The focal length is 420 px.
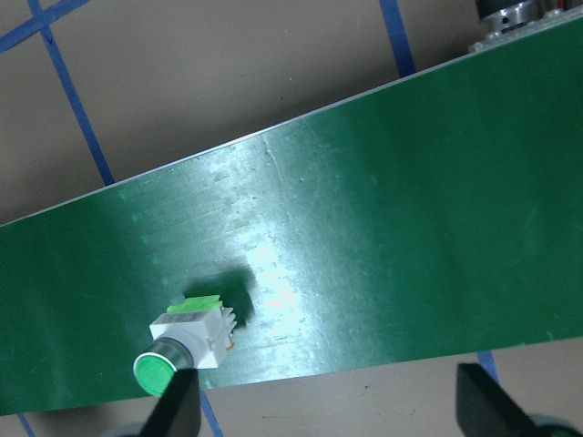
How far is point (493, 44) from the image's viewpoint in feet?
0.602

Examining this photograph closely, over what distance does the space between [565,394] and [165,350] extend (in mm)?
273

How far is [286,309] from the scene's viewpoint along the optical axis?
0.248 m

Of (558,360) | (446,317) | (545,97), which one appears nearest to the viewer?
(545,97)

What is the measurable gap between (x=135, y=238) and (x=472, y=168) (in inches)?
7.78

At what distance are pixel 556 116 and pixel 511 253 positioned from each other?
6.6 centimetres

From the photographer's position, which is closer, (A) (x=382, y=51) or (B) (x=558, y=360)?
(A) (x=382, y=51)

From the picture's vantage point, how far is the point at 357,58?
265mm

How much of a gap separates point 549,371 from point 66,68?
41.5 cm

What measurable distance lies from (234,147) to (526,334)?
0.180 meters

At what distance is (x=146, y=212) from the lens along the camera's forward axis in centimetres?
25.5

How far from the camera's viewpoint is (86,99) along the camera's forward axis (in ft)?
1.056

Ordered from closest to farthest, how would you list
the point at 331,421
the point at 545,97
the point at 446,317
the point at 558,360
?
the point at 545,97
the point at 446,317
the point at 558,360
the point at 331,421

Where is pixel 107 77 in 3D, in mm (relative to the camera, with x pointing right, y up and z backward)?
(-139, 104, -312)

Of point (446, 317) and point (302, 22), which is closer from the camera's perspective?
point (446, 317)

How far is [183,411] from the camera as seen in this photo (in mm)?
124

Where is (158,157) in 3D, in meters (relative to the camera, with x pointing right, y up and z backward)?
(-0.104, 0.046, -0.321)

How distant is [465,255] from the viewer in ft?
0.696

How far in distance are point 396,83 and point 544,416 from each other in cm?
26.7

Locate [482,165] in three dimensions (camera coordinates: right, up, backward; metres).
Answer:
(0.088, 0.025, -0.198)

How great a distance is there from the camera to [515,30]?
0.181 m

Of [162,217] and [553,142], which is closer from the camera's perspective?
[553,142]

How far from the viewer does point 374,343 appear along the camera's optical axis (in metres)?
0.238
